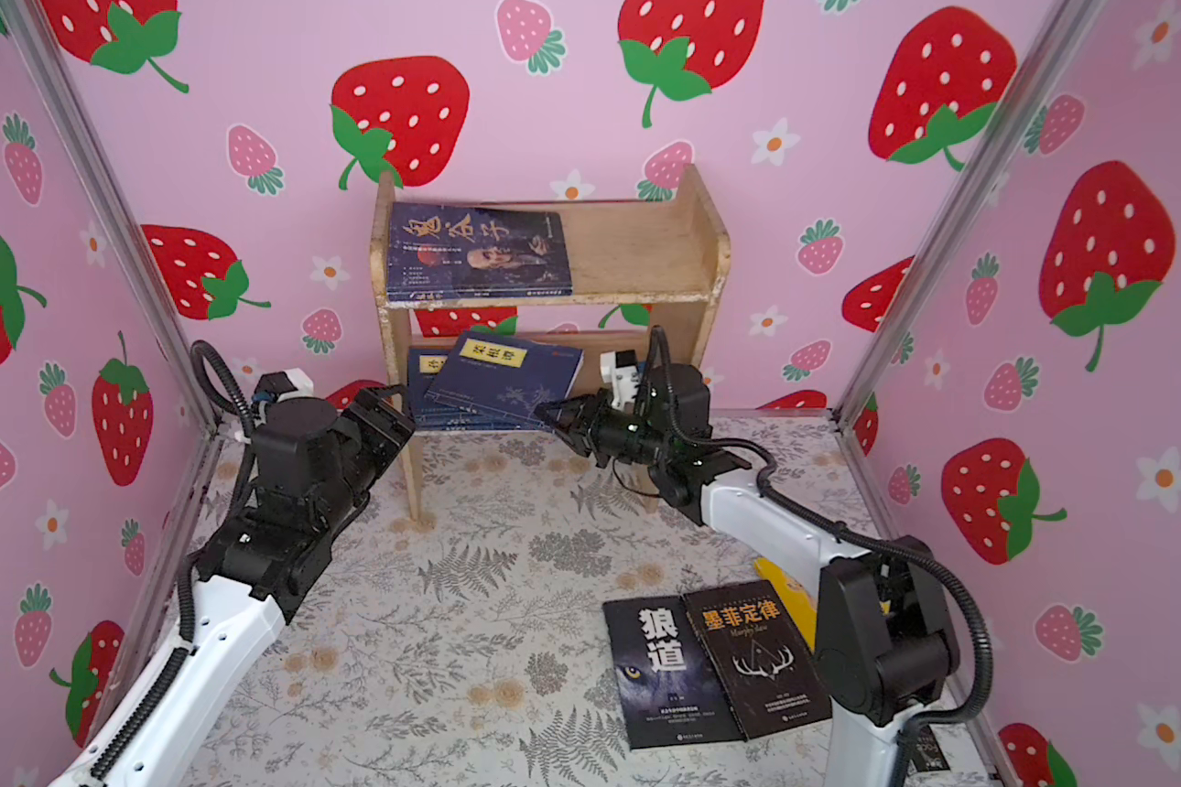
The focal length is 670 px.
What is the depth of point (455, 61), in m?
0.835
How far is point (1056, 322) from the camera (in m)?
0.809
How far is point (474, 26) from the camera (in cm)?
80.5
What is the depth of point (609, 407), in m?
0.827
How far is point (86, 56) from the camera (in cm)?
81.9
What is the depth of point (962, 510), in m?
0.975
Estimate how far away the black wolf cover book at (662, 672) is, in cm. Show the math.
Physical size: about 13.4 cm
Endpoints: (615, 682), (710, 663)
Size in the image = sqrt((710 - 615)^2 + (682 - 663)^2) = 97 px
Depth = focal length * physical size / size in the image = 670 * 13.4 / 97 = 92.6 cm
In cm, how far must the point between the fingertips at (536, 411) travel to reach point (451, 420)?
11.7
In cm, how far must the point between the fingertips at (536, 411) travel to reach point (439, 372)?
15.7
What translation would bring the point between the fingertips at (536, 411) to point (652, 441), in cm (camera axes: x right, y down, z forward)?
12.8, 4.6, -10.0
